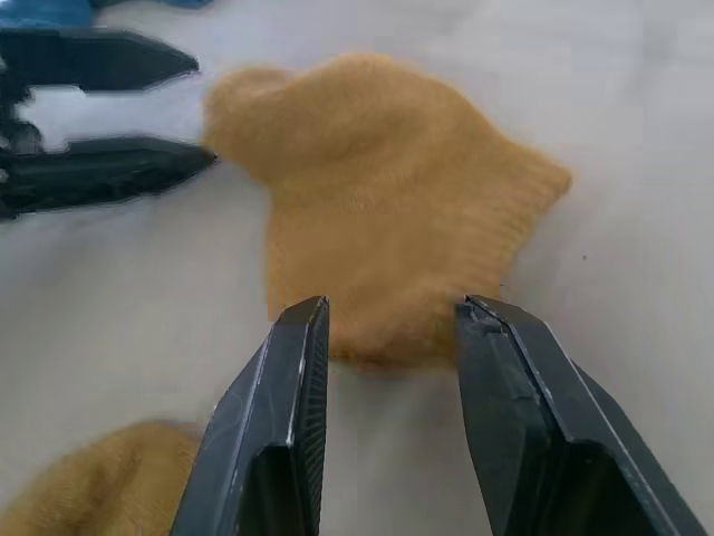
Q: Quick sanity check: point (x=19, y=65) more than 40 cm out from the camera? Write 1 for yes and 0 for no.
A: 0
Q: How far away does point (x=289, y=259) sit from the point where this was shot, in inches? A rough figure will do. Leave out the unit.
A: 5
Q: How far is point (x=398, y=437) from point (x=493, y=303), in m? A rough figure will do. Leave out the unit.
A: 0.03
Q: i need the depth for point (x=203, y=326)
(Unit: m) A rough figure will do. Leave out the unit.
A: 0.14
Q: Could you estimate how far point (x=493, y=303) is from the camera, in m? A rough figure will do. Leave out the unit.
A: 0.09
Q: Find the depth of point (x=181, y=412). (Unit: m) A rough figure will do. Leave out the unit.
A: 0.12
